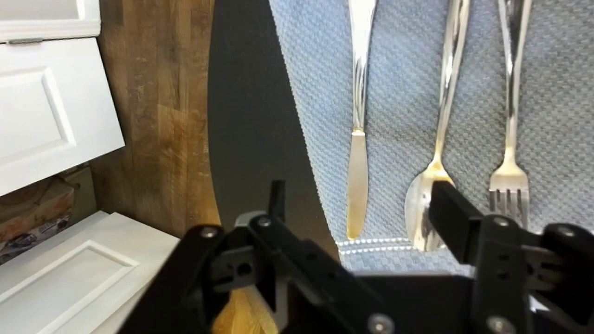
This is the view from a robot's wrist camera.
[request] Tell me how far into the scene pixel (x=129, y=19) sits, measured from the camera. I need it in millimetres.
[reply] It's roughly 1298 millimetres from the lens.
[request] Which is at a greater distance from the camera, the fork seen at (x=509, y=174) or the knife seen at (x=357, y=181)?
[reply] It's the knife.
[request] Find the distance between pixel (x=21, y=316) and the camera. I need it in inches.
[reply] It's about 50 inches away.
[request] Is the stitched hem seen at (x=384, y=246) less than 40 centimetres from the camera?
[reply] yes
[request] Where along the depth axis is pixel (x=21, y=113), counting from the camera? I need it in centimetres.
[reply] It's about 119 centimetres away.
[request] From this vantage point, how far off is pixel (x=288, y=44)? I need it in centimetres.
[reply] Pixel (x=288, y=44) sits about 27 centimetres away.
